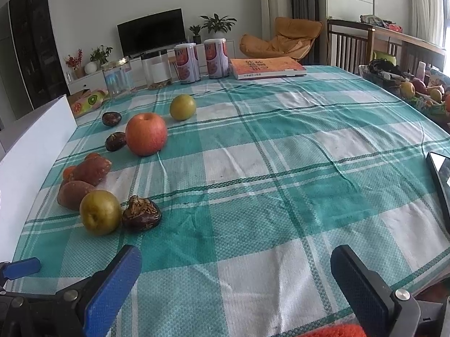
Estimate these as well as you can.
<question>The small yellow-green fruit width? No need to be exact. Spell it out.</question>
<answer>five centimetres</answer>
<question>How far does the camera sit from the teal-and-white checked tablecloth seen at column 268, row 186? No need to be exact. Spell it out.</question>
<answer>twenty-five centimetres</answer>
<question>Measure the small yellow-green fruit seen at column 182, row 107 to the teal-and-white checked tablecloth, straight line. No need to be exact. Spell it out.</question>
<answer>twenty-three centimetres</answer>
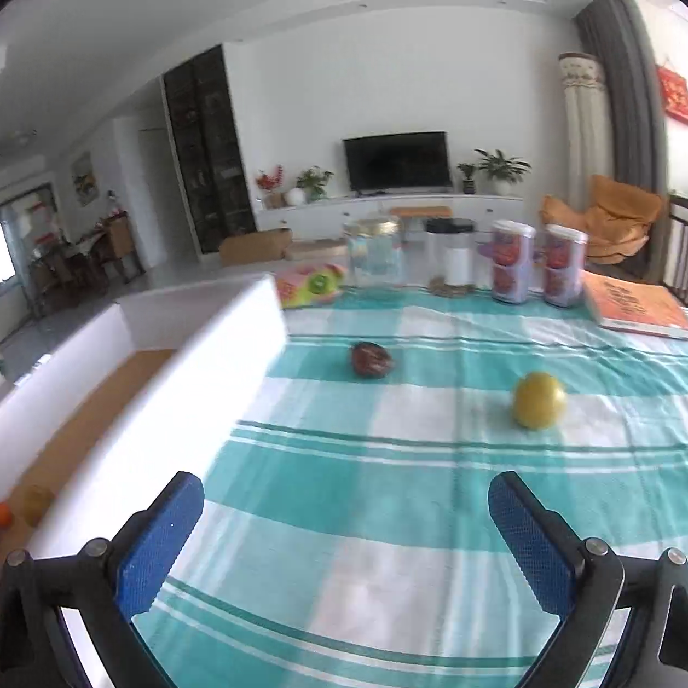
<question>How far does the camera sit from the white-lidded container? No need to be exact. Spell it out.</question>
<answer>forty centimetres</answer>
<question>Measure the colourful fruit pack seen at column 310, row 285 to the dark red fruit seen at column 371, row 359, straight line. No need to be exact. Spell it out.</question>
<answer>twenty-three centimetres</answer>
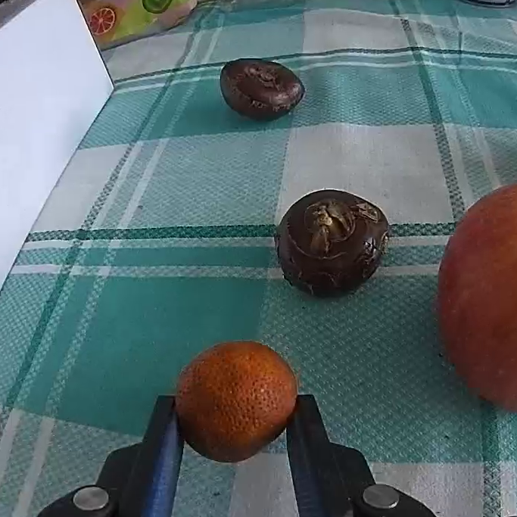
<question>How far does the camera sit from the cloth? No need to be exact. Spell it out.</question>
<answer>twenty-two centimetres</answer>
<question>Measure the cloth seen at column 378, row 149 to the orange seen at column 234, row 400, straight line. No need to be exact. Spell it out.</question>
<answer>sixteen centimetres</answer>
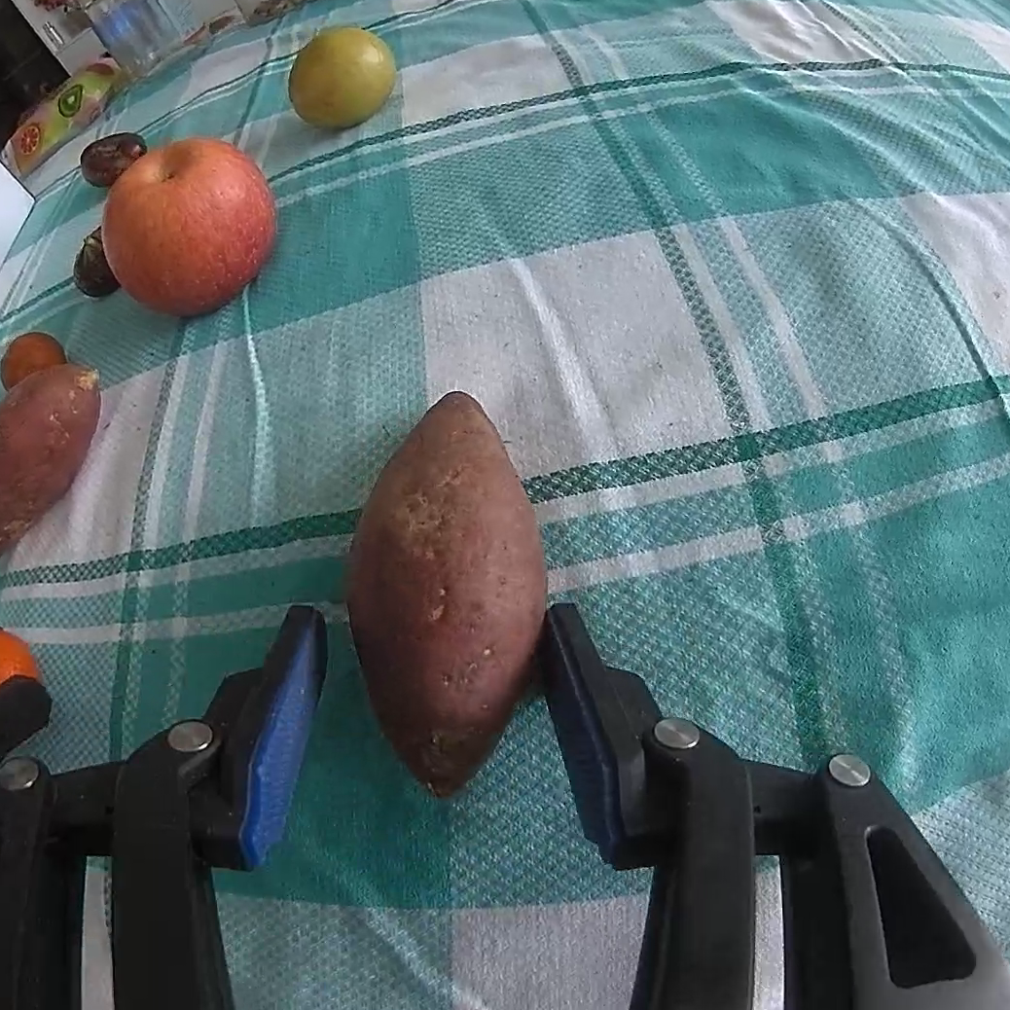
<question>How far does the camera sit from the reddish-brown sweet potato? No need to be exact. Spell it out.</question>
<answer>ten centimetres</answer>
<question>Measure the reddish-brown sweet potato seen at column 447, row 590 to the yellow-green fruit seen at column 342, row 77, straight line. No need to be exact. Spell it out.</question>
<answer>twenty-three centimetres</answer>
